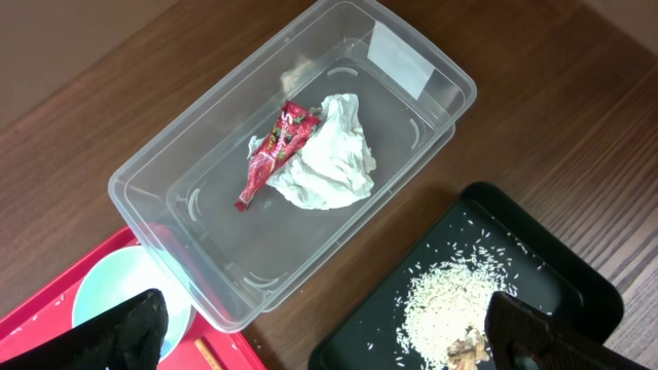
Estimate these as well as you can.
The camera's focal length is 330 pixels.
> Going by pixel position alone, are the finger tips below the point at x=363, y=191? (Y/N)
Y
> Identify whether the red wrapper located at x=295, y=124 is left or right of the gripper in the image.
left
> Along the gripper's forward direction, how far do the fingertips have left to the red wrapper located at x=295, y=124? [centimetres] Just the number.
30.2
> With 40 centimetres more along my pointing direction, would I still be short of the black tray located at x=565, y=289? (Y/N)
N
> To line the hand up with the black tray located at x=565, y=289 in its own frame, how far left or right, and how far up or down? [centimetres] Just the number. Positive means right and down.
(26.1, 18.3)
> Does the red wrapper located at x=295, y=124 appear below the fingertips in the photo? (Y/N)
N
